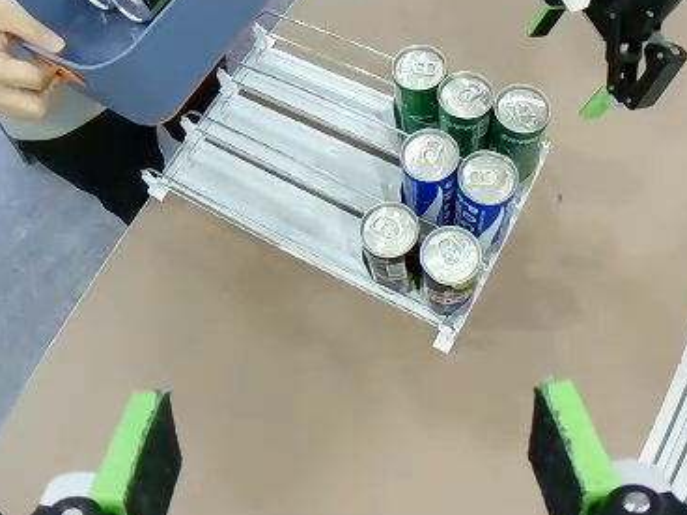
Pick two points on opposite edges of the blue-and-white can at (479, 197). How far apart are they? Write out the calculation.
Real size ~ 4.6 cm
Opposite edges: (457, 191), (510, 206)
Size in pixels = sqrt((510 - 457)**2 + (206 - 191)**2) = 55 px
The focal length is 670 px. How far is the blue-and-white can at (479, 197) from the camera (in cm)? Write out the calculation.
Distance from the camera = focal length * real size / size in pixels = 670 * 4.6 / 55 = 56.0 cm
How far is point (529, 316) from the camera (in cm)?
65.0
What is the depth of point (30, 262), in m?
1.719
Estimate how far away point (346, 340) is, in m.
0.659
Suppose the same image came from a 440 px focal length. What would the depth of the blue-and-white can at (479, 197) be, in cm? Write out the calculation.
Distance from the camera = focal length * real size / size in pixels = 440 * 4.6 / 55 = 36.8 cm
